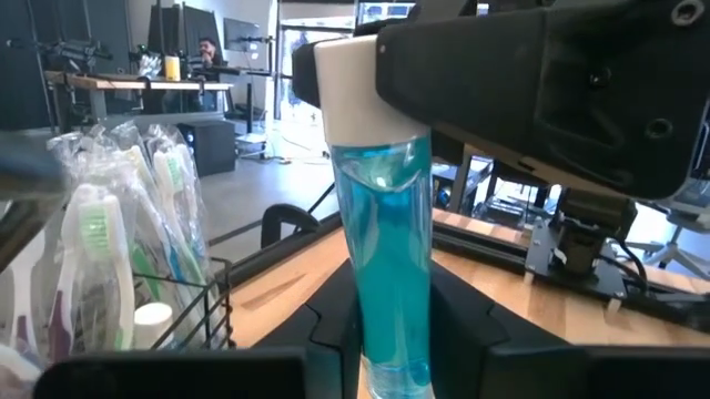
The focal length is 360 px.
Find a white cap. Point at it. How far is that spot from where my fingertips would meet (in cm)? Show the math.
Where the fingertips would meet: pixel (390, 265), depth ≈ 11.0 cm
White cap: pixel (353, 82), depth ≈ 6.4 cm
Forward = object depth − fingertip depth = 6.4 − 11.0 = -4.6 cm
Right of the fingertips ≈ -1.1 cm
Down from the fingertips ≈ -4.0 cm
Total distance = √(forward² + right² + down²) = √((-4.6)² + (-1.1)² + (-4.0)²) = 6.2 cm
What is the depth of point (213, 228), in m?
2.32
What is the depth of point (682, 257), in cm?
228.0
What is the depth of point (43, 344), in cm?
16.2
